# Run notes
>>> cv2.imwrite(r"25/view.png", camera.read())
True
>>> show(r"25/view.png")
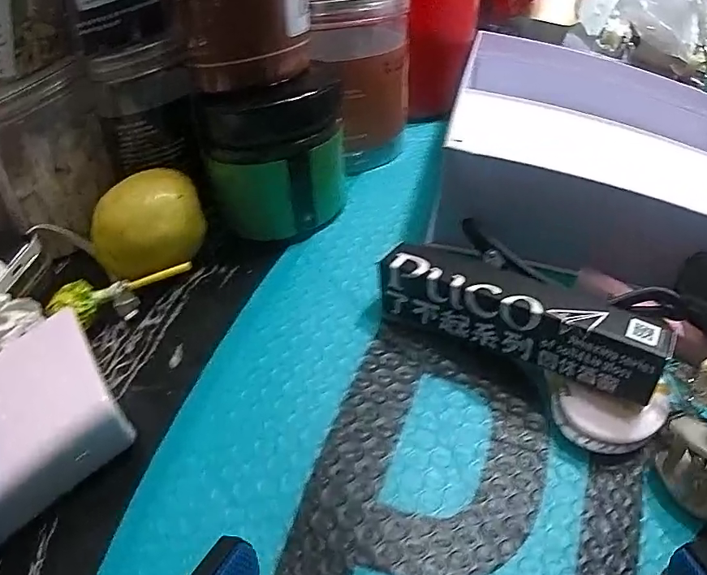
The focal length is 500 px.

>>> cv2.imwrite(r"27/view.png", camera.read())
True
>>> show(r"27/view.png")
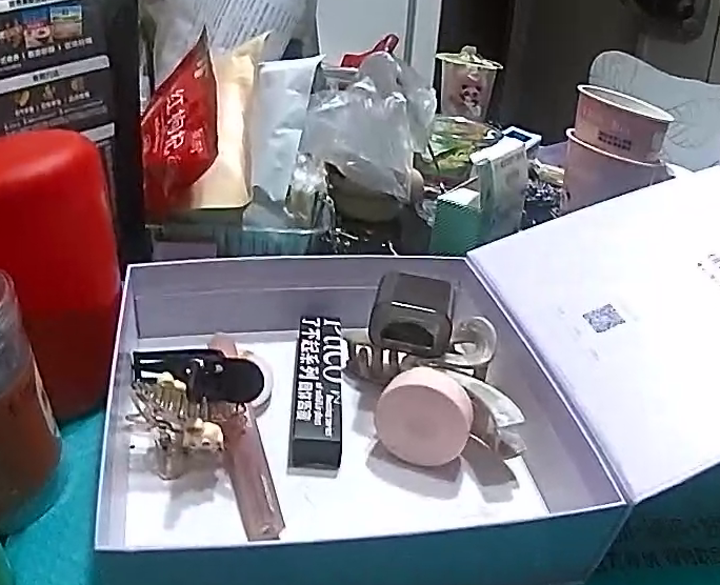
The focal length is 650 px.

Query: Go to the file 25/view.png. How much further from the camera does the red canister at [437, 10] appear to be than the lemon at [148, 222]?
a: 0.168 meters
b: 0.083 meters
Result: b
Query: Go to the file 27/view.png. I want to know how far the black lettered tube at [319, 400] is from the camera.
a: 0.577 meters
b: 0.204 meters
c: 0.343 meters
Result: c
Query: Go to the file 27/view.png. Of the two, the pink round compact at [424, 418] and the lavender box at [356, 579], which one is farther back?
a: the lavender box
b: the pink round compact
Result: b
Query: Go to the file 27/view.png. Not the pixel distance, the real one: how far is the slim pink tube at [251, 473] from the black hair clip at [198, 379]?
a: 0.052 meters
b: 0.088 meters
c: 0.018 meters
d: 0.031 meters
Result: a
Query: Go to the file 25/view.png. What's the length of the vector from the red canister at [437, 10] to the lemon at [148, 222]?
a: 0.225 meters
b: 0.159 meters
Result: a
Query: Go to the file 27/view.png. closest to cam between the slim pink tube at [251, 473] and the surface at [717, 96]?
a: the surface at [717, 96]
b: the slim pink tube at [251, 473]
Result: b
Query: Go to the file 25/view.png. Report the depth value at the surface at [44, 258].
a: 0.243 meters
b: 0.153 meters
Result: a
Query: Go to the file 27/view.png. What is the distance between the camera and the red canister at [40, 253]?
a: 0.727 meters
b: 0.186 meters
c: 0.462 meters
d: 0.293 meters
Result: d
